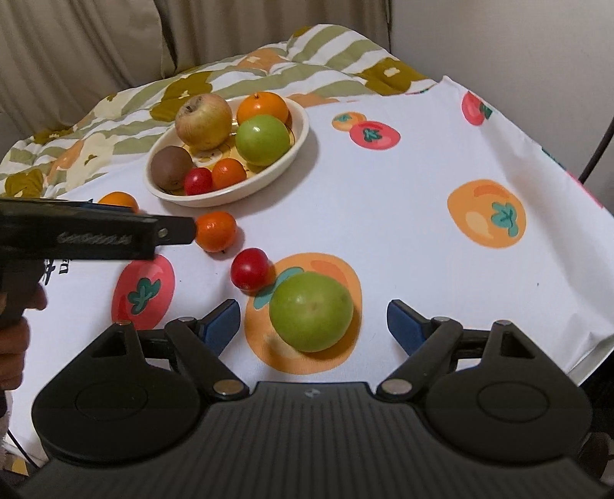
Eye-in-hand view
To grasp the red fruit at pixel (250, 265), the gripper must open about 2.8 centimetres.
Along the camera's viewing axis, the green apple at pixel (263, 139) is 26.3 centimetres out.
